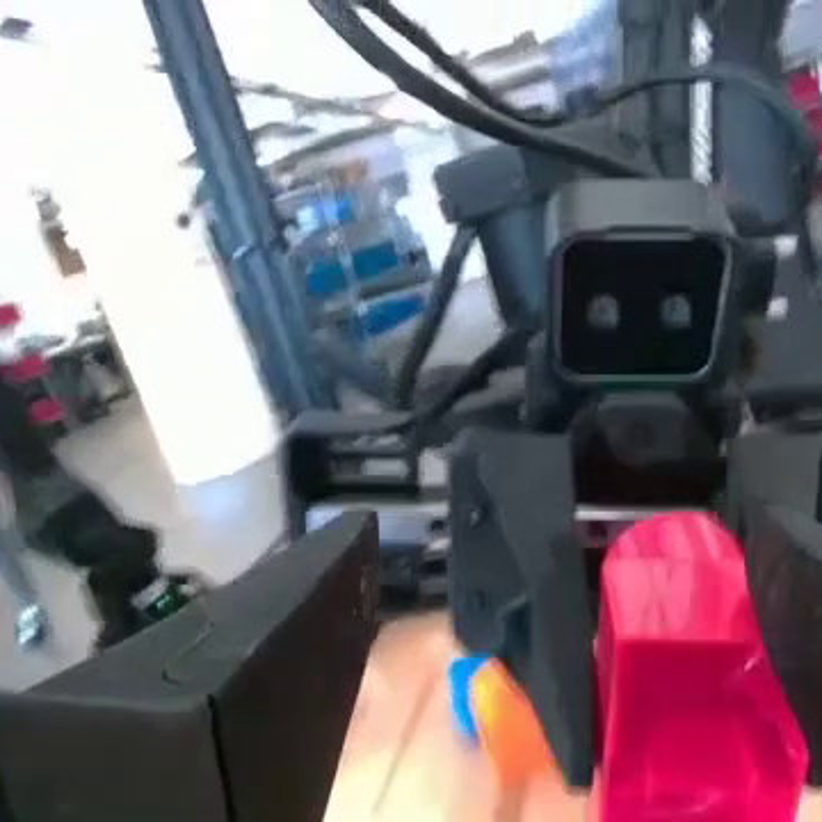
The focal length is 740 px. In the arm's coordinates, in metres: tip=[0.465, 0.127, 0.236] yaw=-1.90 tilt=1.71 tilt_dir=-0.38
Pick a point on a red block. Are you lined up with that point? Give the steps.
Red block: pixel (692, 651)
Spot straight below the gripper: (611, 686)
Error right in the image ≈ 0.013 m
Error up in the image ≈ -0.006 m (measured in the arm's xy plane; from this camera angle, the point appears above the landing spot)
Image right, in the arm's axes = (cos(yaw), sin(yaw)) = (cos(-1.90), sin(-1.90)) = (-0.323, -0.946)
Image up, in the arm's axes = (-sin(yaw), cos(yaw)) = (0.946, -0.323)
Move = error right × image right + error up × image up = 0.013 × (-0.323, -0.946) + (-0.006) × (0.946, -0.323) = (-0.010, -0.010) m
Goal = tip + move = (0.465, 0.127) + (-0.010, -0.010) = (0.455, 0.117) m
Length of the move = √((-0.010)² + (-0.010)²) = 0.014 m
Lined up (within 0.02 m)? 0.014 < 0.02, so yes
